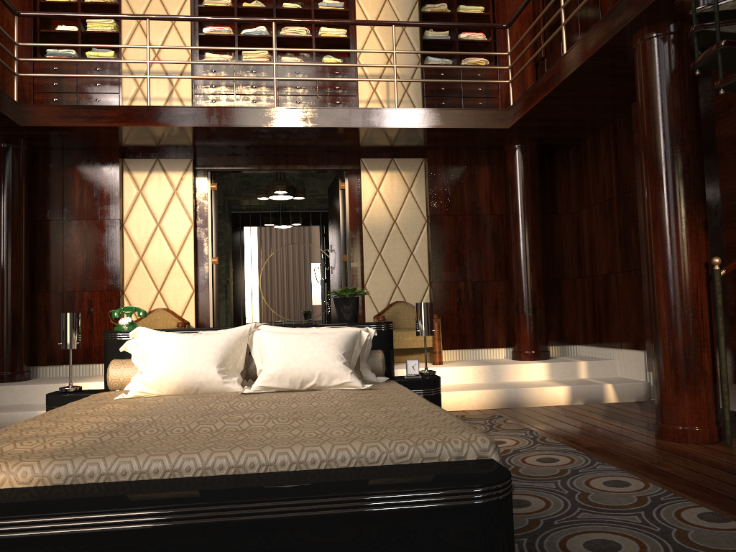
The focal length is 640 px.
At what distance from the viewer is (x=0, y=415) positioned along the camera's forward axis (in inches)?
165

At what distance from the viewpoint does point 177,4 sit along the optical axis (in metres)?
5.72

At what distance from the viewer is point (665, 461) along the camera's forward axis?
2875 mm

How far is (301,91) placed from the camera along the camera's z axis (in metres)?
5.87

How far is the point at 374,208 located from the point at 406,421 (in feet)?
13.4

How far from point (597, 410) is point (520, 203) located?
193 cm

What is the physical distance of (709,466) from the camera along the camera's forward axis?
109 inches

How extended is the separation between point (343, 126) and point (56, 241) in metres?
2.61

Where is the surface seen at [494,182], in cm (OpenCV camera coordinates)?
(116, -86, 587)

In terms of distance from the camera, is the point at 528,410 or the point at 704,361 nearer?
the point at 704,361

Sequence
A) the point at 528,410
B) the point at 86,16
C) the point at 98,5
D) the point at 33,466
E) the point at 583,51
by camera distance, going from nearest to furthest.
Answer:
1. the point at 33,466
2. the point at 583,51
3. the point at 528,410
4. the point at 86,16
5. the point at 98,5

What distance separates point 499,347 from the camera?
5770mm

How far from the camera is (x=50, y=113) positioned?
4.81m

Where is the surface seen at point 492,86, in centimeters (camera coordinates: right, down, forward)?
(119, -181, 610)

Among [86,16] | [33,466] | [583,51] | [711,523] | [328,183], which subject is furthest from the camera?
[328,183]

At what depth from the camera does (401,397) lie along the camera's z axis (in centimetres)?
245

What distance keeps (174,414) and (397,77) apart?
180 inches

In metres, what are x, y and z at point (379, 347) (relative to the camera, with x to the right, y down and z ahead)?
(0.07, 0.39, 3.50)

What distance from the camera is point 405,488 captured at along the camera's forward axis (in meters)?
1.34

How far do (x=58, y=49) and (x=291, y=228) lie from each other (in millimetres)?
3041

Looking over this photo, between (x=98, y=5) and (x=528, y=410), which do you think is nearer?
(x=528, y=410)

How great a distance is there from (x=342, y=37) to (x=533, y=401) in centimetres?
376

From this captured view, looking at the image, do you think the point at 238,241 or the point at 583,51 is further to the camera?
the point at 238,241
